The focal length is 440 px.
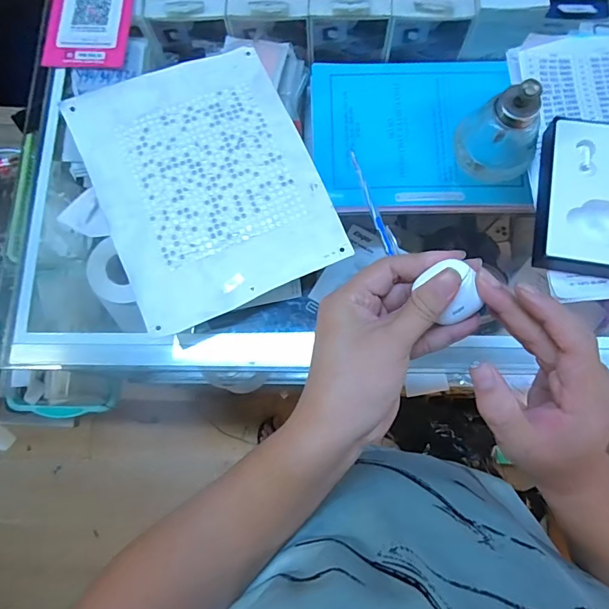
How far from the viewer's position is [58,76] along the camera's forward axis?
539 millimetres

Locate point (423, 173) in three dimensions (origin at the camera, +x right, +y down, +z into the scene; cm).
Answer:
(15.4, -17.0, 56.9)

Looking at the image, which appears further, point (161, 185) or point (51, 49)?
point (51, 49)

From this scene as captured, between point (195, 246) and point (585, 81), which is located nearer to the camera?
point (195, 246)

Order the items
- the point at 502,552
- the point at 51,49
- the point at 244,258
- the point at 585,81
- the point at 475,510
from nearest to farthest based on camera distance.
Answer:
the point at 502,552 → the point at 475,510 → the point at 244,258 → the point at 585,81 → the point at 51,49

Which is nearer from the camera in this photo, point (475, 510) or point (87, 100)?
point (475, 510)

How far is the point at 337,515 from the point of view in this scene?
329mm

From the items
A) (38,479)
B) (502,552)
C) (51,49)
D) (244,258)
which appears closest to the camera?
(502,552)

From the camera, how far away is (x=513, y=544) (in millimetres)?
292

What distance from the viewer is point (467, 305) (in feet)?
0.99

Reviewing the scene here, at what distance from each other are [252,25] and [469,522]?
1.941ft

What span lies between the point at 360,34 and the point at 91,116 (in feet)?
1.13

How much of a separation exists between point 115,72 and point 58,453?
132.3 centimetres

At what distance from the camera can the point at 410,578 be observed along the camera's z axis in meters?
0.24

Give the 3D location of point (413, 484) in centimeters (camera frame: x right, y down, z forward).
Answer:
(8.8, 14.5, 35.2)

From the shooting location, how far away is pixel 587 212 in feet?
1.39

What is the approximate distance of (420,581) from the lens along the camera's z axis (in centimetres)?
24.0

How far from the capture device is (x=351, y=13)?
542 millimetres

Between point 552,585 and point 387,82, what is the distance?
582mm

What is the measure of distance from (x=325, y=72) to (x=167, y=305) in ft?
1.30

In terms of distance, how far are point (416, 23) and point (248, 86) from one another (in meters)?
0.25

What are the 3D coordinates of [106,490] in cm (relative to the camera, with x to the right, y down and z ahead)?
(-63.4, 59.8, 143.6)

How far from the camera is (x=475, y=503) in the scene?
34.2 centimetres
